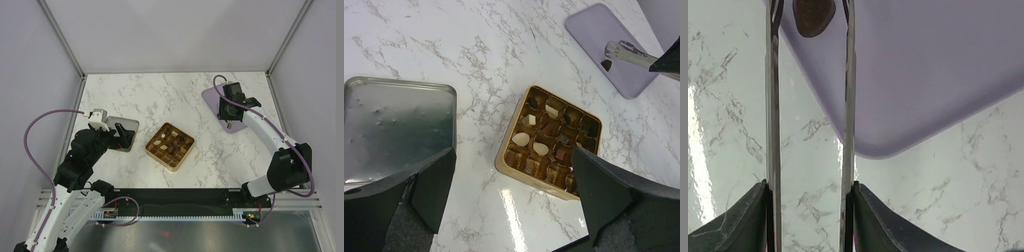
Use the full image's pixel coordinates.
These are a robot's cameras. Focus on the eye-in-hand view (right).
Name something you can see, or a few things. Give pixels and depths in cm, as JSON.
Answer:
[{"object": "lilac tray", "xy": [954, 39], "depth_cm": 26.6}]

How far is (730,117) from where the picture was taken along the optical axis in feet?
0.847

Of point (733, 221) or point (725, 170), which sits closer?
point (733, 221)

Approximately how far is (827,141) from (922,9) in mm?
122

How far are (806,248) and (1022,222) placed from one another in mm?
191

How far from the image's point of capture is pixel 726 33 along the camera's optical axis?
24.6cm

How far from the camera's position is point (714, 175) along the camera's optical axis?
0.870 feet

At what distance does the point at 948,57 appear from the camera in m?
0.269

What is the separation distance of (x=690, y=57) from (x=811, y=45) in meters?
0.093

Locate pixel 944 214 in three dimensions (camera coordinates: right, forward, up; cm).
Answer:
(7.5, 30.0, -7.7)

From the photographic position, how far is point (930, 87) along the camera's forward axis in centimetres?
27.1

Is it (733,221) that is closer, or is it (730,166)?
(733,221)

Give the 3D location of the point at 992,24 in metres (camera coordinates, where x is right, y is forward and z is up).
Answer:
(0.100, 0.268, 0.075)

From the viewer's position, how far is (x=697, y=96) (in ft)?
0.825

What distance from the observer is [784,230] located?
11.15 inches

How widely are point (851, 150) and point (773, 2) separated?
12.7cm

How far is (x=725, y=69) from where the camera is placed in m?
0.251

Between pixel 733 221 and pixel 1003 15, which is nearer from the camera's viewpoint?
pixel 733 221
